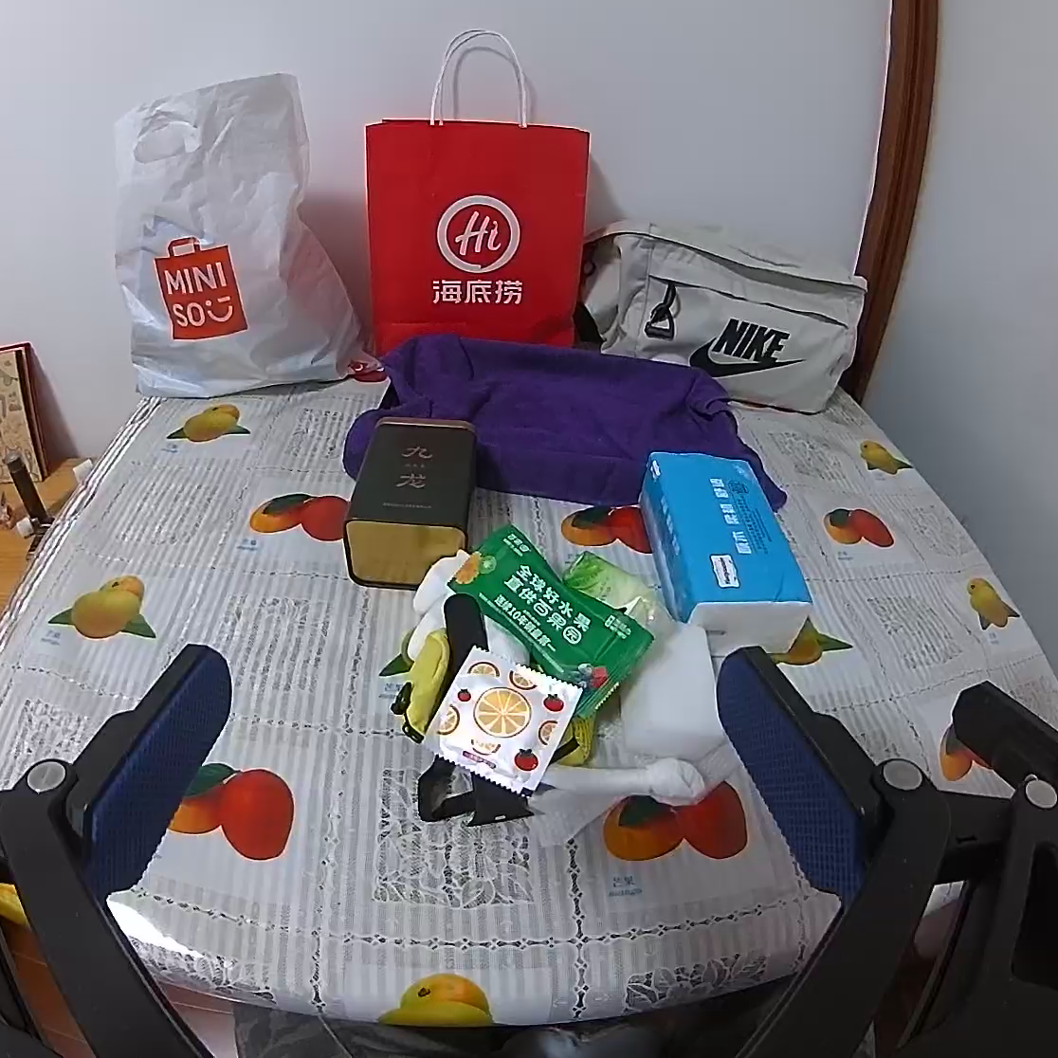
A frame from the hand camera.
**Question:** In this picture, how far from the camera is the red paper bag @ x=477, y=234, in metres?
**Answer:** About 0.563 m.

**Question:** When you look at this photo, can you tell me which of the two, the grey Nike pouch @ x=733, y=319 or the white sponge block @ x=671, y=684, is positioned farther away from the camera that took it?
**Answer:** The grey Nike pouch.

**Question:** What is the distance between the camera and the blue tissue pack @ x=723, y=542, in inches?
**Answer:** About 14.0 in.

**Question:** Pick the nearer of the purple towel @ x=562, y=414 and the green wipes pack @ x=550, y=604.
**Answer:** The green wipes pack.

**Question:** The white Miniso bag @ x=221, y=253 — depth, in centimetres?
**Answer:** About 46.1 cm.

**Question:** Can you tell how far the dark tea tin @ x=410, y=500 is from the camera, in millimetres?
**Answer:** About 372 mm.

